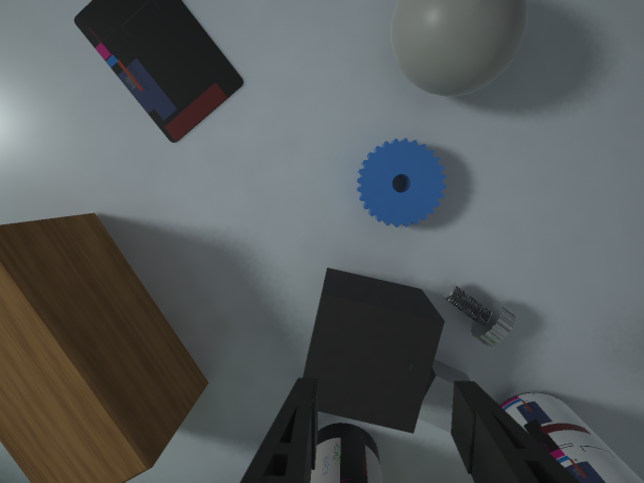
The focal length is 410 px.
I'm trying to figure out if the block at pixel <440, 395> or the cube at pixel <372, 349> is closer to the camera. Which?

the cube

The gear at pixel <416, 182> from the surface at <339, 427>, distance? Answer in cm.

about 15.2 cm

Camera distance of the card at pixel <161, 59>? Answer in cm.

about 22.9 cm

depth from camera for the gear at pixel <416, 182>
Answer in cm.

about 21.6 cm

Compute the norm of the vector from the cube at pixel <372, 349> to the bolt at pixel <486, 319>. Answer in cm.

about 7.5 cm

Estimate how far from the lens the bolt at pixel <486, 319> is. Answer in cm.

about 22.4 cm

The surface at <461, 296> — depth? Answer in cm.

about 22.5 cm

